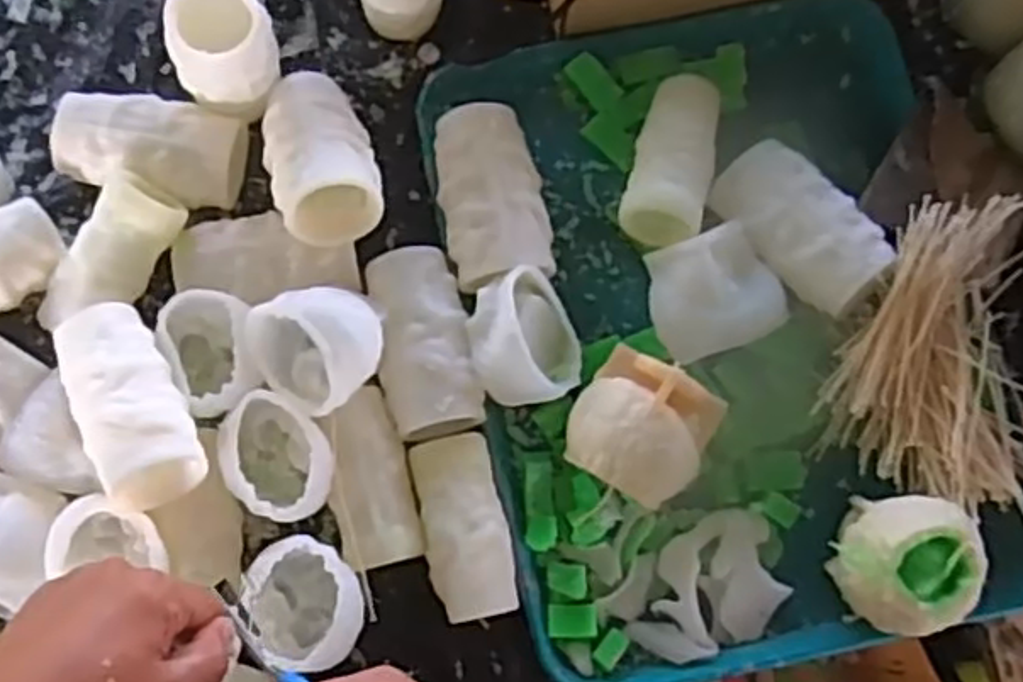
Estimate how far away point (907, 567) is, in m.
0.575
